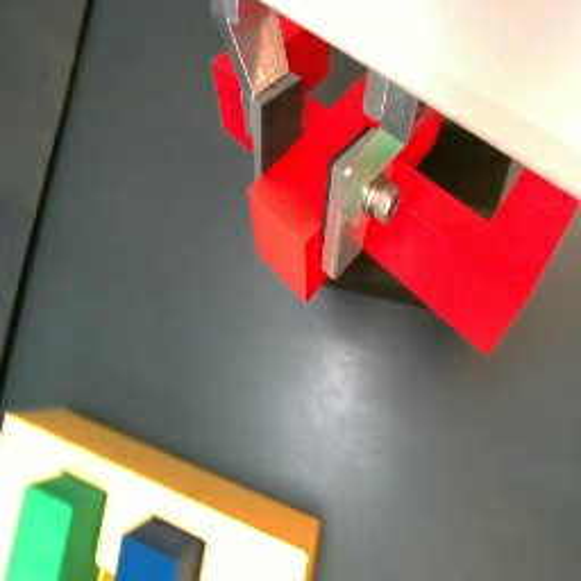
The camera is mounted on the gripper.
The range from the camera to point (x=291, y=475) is 256 mm.
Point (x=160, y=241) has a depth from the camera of 309 mm.
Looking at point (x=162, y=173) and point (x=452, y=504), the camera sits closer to point (x=452, y=504).
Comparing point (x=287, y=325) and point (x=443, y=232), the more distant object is point (x=287, y=325).
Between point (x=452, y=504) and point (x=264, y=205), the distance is 194 mm.
